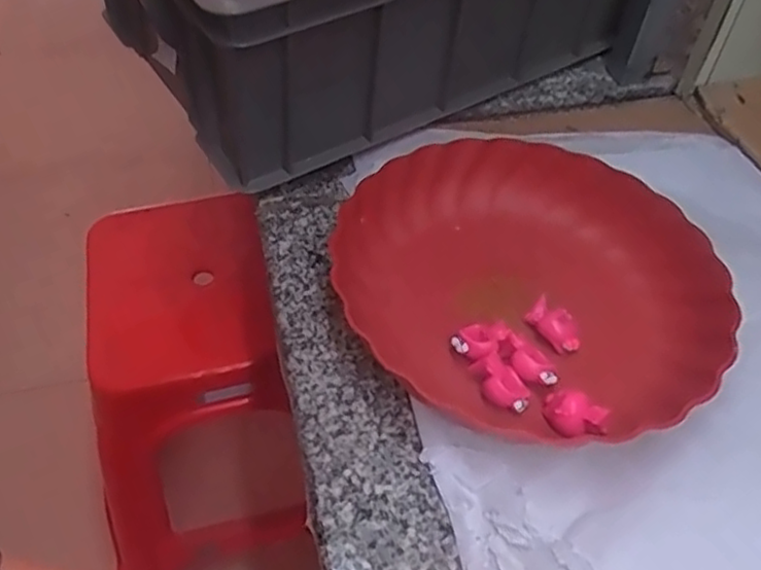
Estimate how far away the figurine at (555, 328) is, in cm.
43.4
